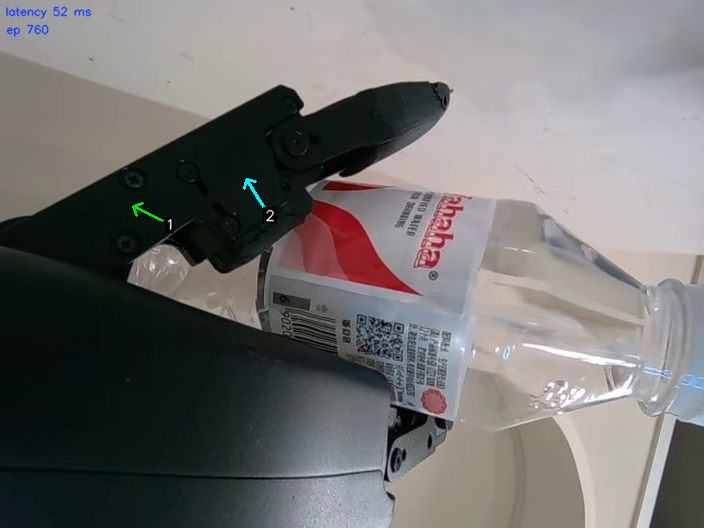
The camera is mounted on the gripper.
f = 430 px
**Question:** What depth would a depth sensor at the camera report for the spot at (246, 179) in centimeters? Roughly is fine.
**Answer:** roughly 8 centimetres

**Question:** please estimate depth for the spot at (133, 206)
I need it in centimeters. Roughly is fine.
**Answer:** roughly 7 centimetres

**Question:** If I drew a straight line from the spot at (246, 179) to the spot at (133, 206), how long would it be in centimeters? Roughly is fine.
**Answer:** roughly 2 centimetres

